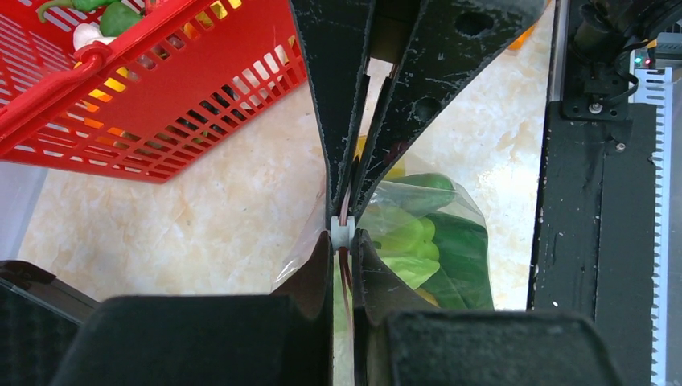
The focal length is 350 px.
* **the point at (35, 183) depth estimate:** 0.543m
* **lens-to-point at (188, 285) distance:** 0.460m
* **the point at (436, 166) depth (from camera):** 0.437m
* **camera range to the point at (259, 131):** 0.490m
* **the point at (505, 240) depth from viewpoint:** 0.405m
